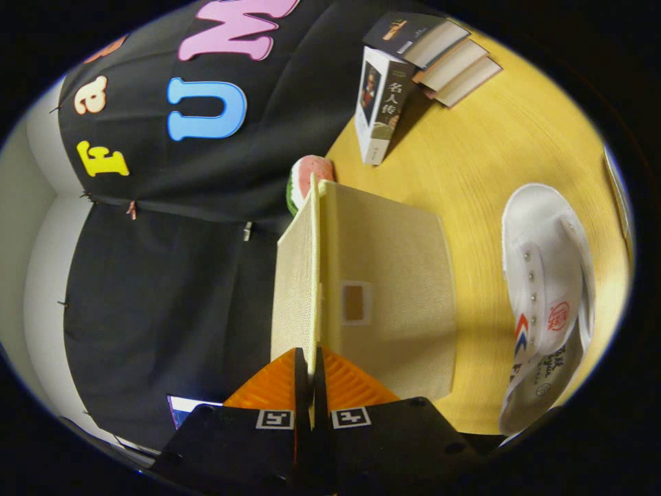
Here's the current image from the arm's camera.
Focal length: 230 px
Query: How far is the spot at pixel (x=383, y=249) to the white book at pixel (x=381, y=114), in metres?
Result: Approximately 0.270 metres.
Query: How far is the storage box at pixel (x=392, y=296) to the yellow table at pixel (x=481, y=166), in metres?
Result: Approximately 0.224 metres.
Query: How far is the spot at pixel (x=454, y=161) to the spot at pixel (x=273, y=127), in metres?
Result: Approximately 0.636 metres.
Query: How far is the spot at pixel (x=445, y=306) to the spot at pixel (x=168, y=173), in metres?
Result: Approximately 1.141 metres.
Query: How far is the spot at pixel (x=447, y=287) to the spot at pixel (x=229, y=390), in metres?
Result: Approximately 1.103 metres.
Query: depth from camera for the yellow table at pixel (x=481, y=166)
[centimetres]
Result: I'd estimate 22.5 centimetres.
